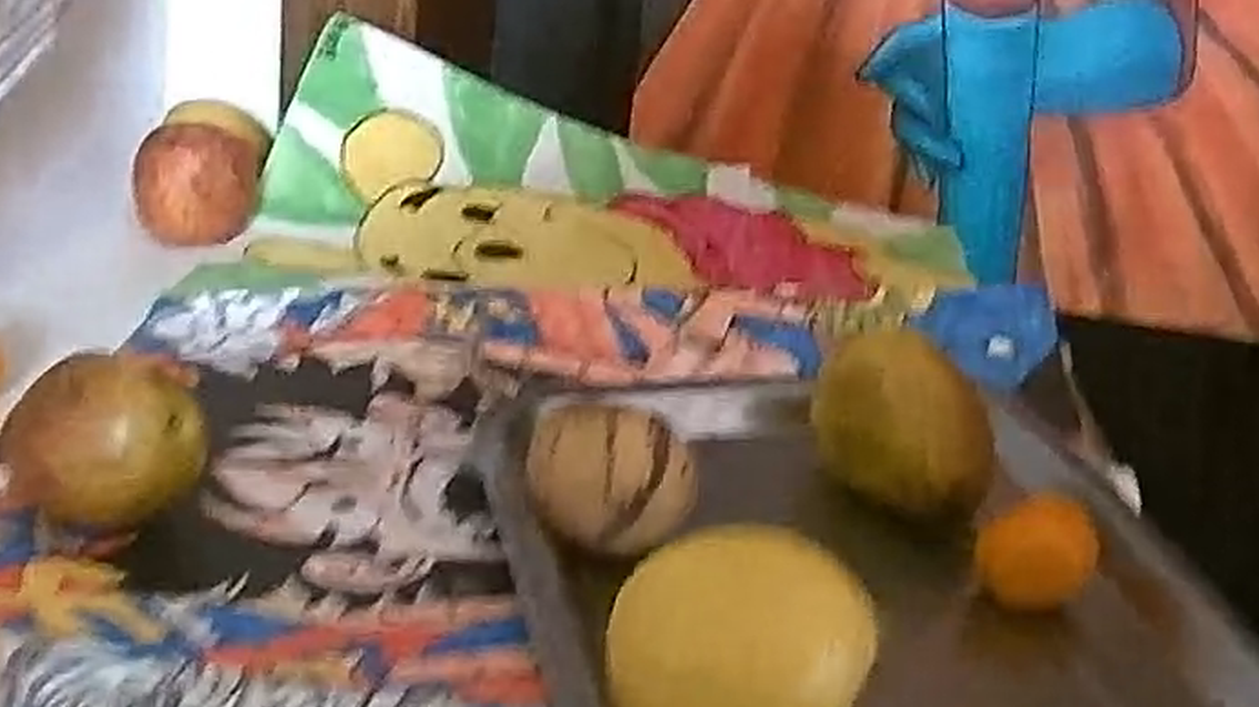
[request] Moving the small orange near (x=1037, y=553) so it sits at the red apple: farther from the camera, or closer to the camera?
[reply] farther
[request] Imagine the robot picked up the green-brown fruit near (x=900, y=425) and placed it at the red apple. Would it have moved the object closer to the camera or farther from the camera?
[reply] farther
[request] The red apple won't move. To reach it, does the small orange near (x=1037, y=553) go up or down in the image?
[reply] up
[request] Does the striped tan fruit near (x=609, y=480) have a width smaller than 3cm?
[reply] No
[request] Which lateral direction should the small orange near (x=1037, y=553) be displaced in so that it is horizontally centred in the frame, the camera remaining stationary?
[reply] left
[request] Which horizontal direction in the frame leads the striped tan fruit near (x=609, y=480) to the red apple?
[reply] left
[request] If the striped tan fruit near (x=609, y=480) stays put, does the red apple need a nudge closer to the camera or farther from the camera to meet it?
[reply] closer
